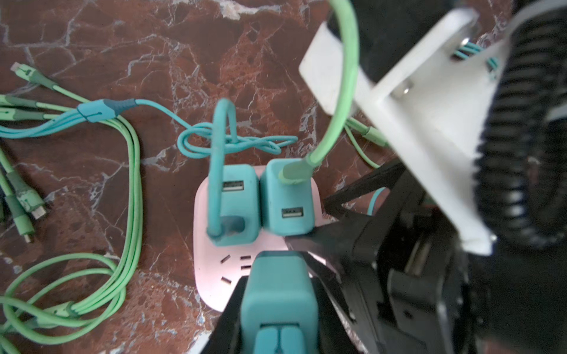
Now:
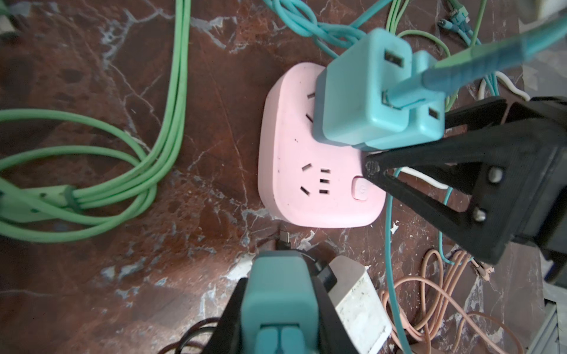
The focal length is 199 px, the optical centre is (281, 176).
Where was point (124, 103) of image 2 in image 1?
[105, 234]
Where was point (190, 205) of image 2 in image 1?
[154, 297]
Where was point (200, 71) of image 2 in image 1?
[152, 194]
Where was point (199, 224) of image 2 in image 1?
[161, 311]
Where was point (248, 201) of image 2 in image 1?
hidden
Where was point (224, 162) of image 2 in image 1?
[176, 257]
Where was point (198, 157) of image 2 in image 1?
[156, 258]
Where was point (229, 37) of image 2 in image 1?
[171, 161]
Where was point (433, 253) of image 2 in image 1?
hidden
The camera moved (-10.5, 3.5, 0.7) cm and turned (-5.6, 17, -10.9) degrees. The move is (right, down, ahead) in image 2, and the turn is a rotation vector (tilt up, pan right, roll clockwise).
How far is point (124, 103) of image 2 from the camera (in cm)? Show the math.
In image 1: (105, 234)
Lens distortion: small
With the camera's turn undone = (105, 234) rotated by (5.6, -17, 10.9) degrees = (-48, 179)
Disparity in x = -48 - 124 = -172 px
Pixels from centre = -48 - 281 = -329 px
Depth = (focal length × move right - pixels from centre × move ahead) / disparity = (199 × (-10.5) - (-329) × 0.7) / (-172) = (-2089.5 - (-230.3)) / (-172) = -1859.2 / (-172) = 10.8 cm
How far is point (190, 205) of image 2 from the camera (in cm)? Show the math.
In image 1: (154, 297)
Lens distortion: small, but non-square pixels can throw off triangulation
Depth by eye ≈ 12.1 cm
